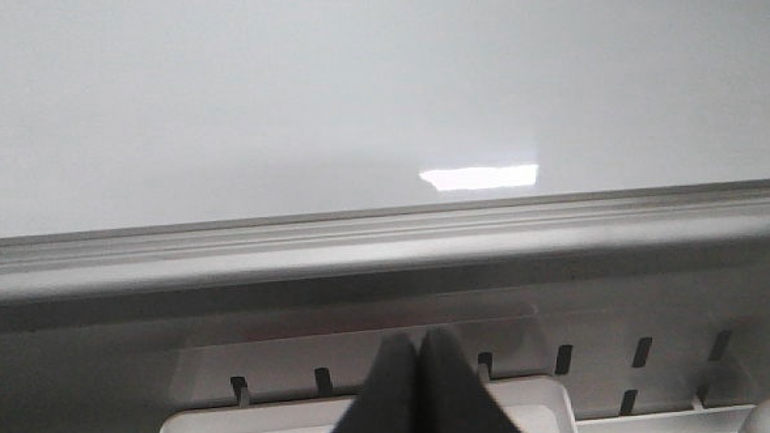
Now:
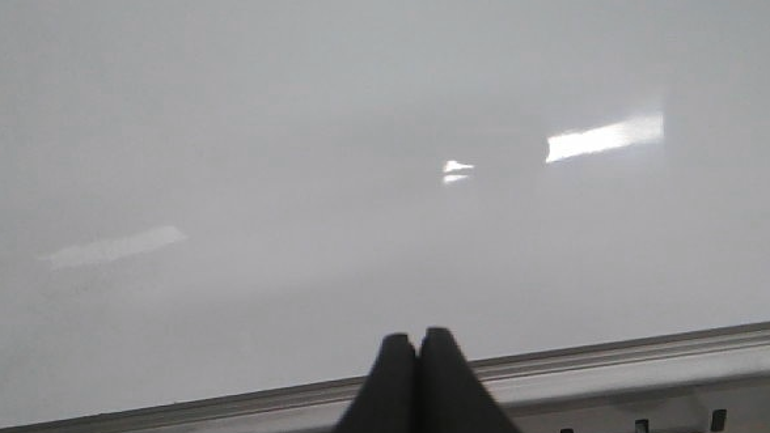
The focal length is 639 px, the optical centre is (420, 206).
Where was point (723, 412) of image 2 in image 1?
[569, 349]
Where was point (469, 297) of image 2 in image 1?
[297, 138]
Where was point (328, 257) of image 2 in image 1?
[122, 69]
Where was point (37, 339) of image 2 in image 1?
out of view
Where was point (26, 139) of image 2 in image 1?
out of view
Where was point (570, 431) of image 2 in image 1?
hidden
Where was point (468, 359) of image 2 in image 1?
[288, 213]
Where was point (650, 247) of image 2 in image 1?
[507, 97]
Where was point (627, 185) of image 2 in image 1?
[489, 24]
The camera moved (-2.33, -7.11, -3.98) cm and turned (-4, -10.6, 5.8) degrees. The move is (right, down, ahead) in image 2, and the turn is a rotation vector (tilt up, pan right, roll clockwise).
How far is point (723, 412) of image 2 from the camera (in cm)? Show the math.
Match in image 1: (569, 349)
Lens distortion: small
Corrected for the turn = (569, 349) rotated by (4, 10.6, -5.8) degrees = (710, 288)
Disparity in y = 288 - 412 = -124 px
Pixels from centre = 288 - 206 = 82 px
Depth = (focal length · move down - pixels from centre · move ahead) / disparity = (639 · (-7.11) - 82 · (-3.98)) / (-124) = (-4543.29 - (-326.36)) / (-124) = -4216.93 / (-124) = 34.0 cm
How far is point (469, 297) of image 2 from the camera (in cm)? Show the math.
Match in image 1: (297, 138)
Lens distortion: small
Corrected for the turn = (297, 138) rotated by (4, 10.6, -5.8) degrees = (408, 101)
Disparity in y = 101 - 297 = -196 px
Pixels from centre = 101 - 206 = -105 px
Depth = (focal length · move down - pixels from centre · move ahead) / disparity = (639 · (-7.11) - (-105) · (-3.98)) / (-196) = (-4543.29 - 417.9) / (-196) = -4961.19 / (-196) = 25.3 cm
